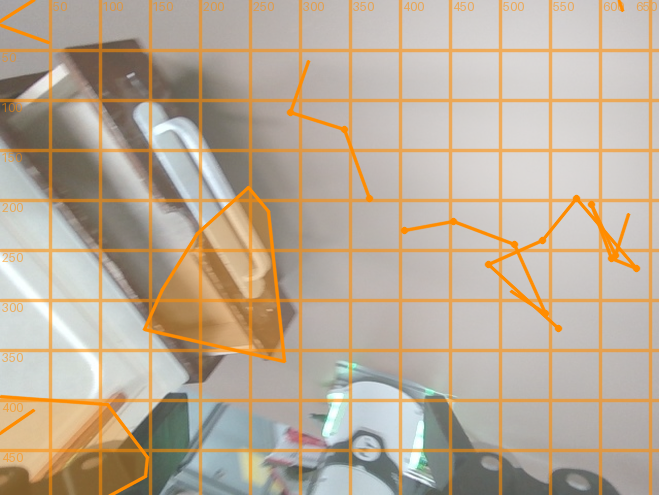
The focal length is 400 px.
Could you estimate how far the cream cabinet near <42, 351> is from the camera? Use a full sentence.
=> The range from the camera to the cream cabinet near <42, 351> is 34.5 centimetres.
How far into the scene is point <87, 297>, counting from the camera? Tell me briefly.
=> The camera sees point <87, 297> at a depth of 38.1 centimetres.
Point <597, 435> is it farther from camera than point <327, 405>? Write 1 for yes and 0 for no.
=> 0
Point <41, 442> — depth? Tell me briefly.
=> The distance from the camera to point <41, 442> is 33.3 centimetres.
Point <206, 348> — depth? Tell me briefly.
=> Point <206, 348> lies at roughly 46.5 centimetres from the camera.
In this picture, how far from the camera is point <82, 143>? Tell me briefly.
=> The z-distance from the camera to point <82, 143> is 40.2 centimetres.
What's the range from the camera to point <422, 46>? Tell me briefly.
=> The image puts point <422, 46> at a depth of 37.8 centimetres.
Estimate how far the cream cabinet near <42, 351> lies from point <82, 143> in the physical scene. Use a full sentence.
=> The Euclidean distance from point <82, 143> to the cream cabinet near <42, 351> measures 20.4 centimetres.
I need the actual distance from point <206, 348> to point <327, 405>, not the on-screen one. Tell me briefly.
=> Between point <206, 348> and point <327, 405>, the distance is 41.9 centimetres.
